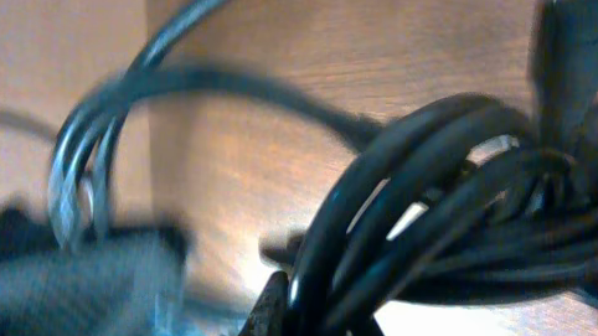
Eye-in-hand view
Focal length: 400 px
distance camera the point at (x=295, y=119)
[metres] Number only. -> 0.395
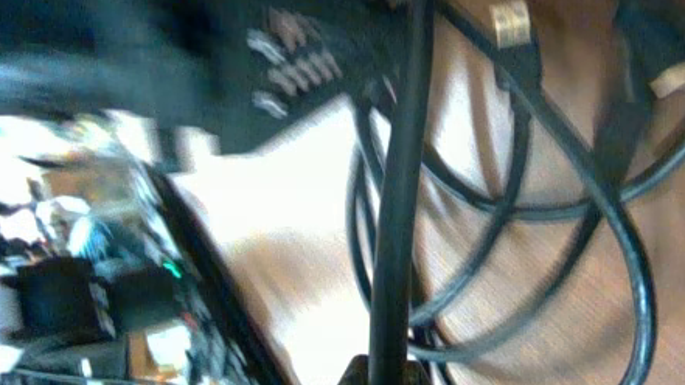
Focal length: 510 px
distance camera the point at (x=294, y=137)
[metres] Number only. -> 0.329
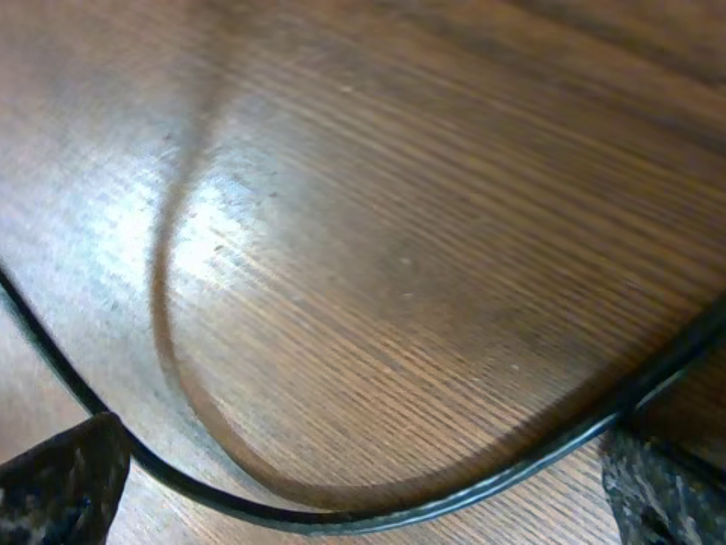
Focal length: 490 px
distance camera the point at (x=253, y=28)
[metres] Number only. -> 0.117
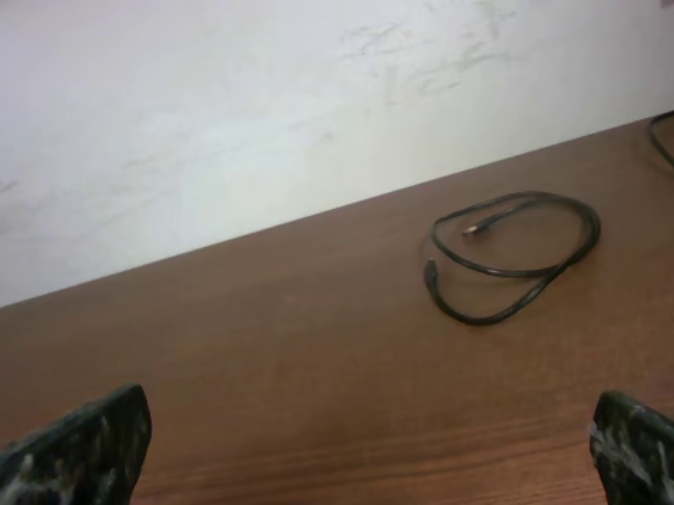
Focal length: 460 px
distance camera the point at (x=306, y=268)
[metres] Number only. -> 0.525
